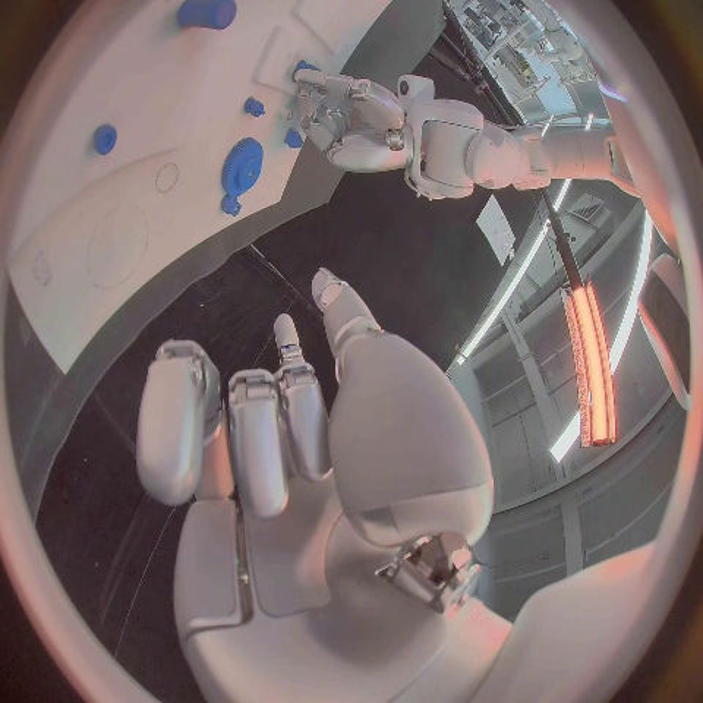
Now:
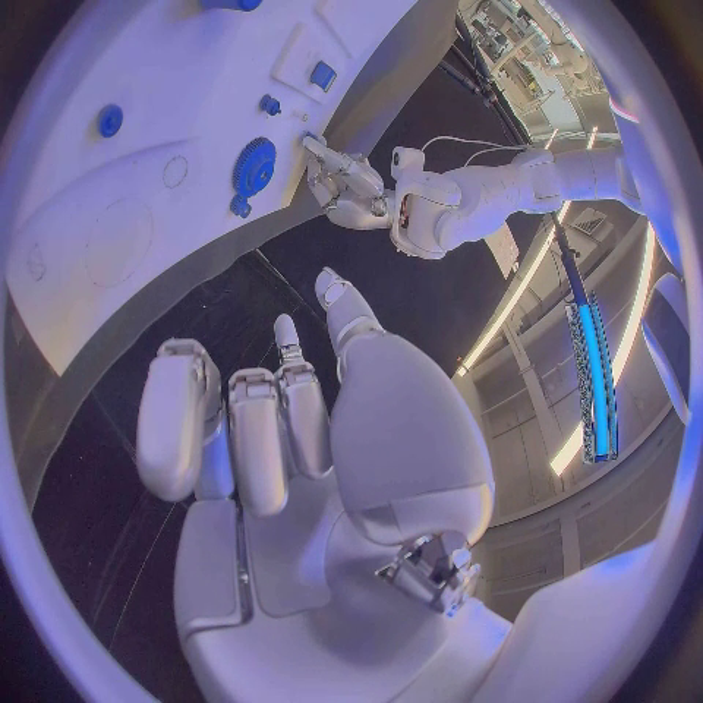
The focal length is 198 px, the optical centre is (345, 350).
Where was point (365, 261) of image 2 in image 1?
[360, 252]
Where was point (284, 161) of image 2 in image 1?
[272, 159]
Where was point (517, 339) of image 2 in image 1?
[516, 326]
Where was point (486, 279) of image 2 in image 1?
[483, 266]
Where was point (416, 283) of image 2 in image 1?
[412, 272]
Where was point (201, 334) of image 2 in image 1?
[199, 332]
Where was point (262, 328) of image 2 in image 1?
[260, 323]
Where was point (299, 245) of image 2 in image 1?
[294, 239]
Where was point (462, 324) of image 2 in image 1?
[458, 312]
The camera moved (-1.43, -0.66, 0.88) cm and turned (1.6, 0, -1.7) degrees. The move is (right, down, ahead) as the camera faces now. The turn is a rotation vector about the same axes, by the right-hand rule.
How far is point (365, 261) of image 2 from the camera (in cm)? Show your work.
Same point in image 1: (360, 252)
Lens distortion: too large to triangulate
Depth by eye: about 95.0 cm
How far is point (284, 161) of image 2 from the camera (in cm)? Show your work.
Same point in image 1: (272, 159)
Lens distortion: too large to triangulate
Depth by eye: about 23.3 cm
